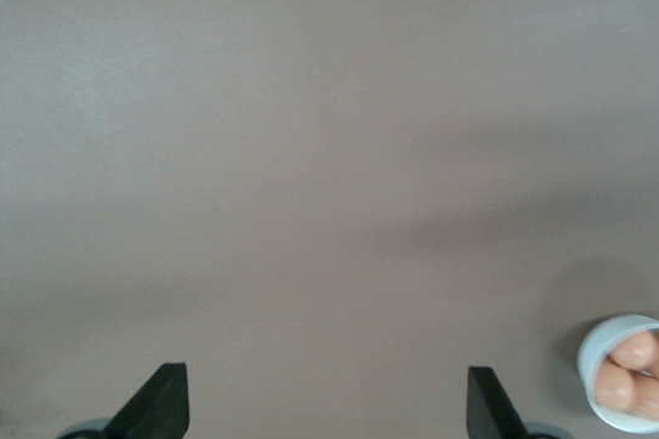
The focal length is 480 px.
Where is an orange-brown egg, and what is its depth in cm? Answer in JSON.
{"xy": [657, 403], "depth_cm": 44.4}
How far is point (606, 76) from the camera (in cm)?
43.0
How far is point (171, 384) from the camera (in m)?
0.136
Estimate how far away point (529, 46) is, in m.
0.422
